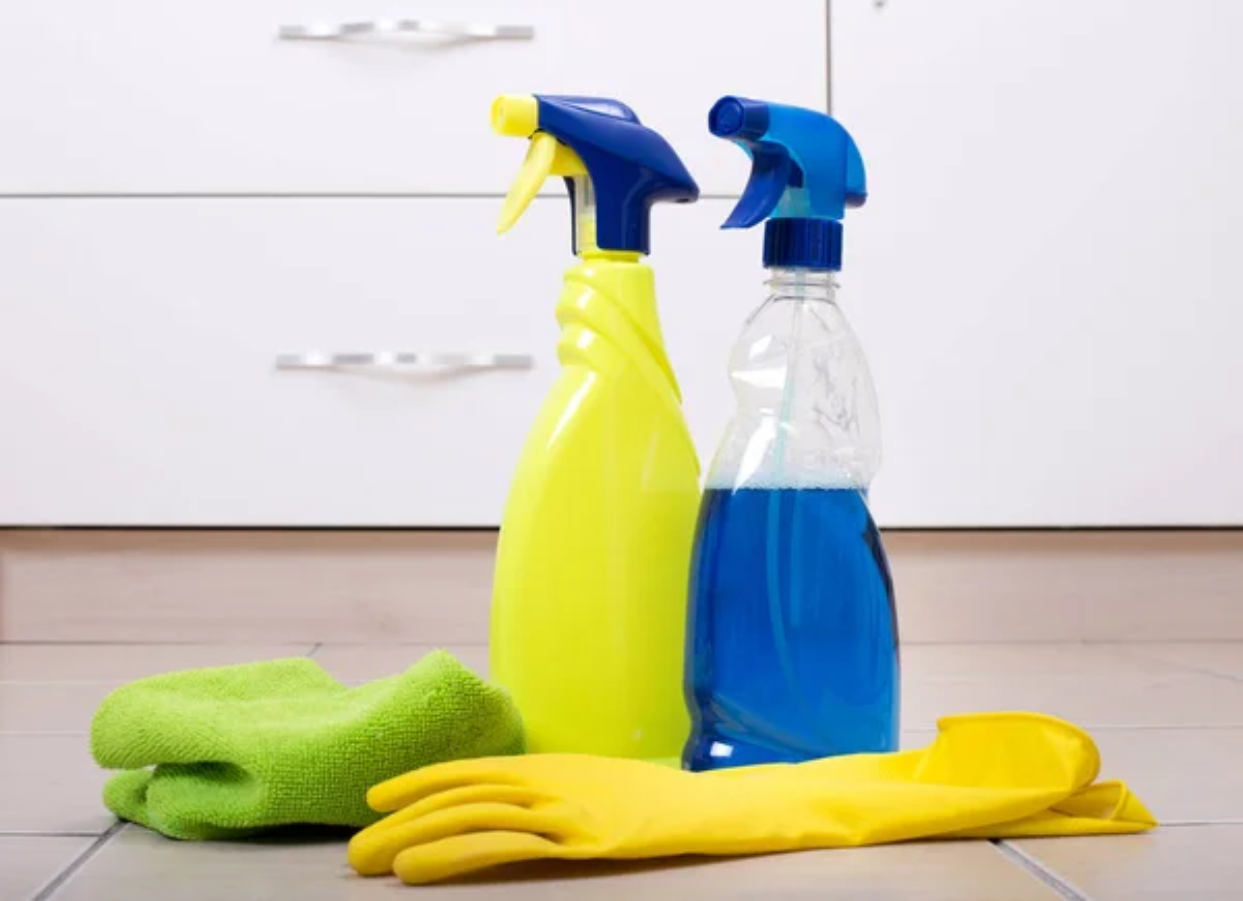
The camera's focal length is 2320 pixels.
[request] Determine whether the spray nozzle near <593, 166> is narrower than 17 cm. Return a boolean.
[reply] true
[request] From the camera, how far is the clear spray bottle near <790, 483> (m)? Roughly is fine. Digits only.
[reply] 0.96
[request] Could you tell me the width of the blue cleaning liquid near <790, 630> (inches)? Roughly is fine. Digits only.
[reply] 3
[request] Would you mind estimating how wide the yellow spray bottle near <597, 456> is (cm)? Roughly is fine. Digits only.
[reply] 7
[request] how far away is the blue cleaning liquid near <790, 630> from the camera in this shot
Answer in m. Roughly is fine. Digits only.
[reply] 0.94
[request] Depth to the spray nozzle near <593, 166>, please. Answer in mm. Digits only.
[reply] 1006
